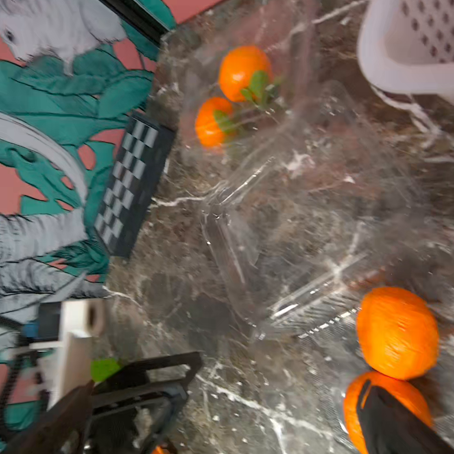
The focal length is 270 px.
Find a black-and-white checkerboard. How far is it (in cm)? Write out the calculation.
Position in the image: (140, 136)
Endpoints: (104, 243), (145, 123)
Apparent span = √((145 - 104)² + (243 - 123)²) = 127 px
Physical span ≈ 22.4 cm
Distance from the camera = focal length × physical span / apparent span = 270 × 22.4 / 127 = 47.6 cm
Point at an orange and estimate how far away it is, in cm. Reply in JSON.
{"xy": [395, 319], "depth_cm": 17.8}
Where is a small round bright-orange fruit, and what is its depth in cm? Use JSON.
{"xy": [246, 60], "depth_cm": 30.2}
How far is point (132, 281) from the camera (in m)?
0.51
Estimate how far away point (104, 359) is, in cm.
54.5
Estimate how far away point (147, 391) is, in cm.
18.9
